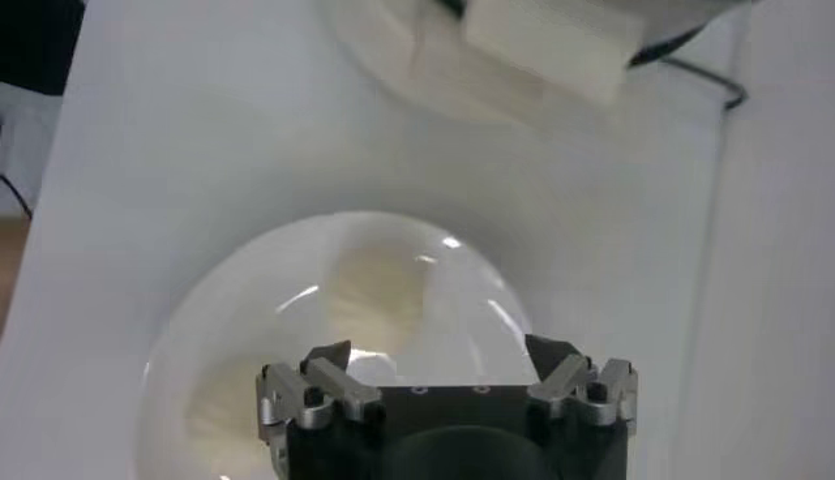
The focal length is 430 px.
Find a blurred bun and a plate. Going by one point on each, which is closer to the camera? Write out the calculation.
Blurred bun: at (380, 290), depth ≈ 35.1 cm
Plate: at (234, 339), depth ≈ 31.5 cm
Comparison: 31.5 < 35.1
Closer: plate
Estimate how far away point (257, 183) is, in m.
0.332
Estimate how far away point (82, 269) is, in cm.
29.6
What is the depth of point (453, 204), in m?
0.383
